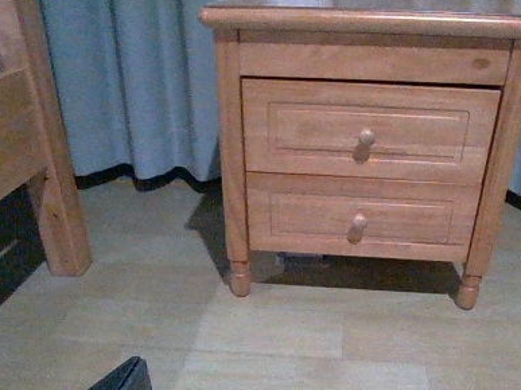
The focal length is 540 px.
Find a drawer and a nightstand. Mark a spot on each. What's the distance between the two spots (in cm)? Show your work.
Drawer: at (304, 127), depth ~ 79.4 cm
Nightstand: at (373, 102), depth ~ 77.3 cm
Difference in the image plane ~ 10.4 cm
Depth difference = 79.4 - 77.3 = 2.1 cm
Total distance = sqrt(difference in the image plane**2 + depth difference**2) = sqrt(10.4**2 + 2.1**2) = 10.6 cm
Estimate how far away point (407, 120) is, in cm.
78.3
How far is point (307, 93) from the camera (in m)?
0.772
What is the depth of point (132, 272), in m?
1.033
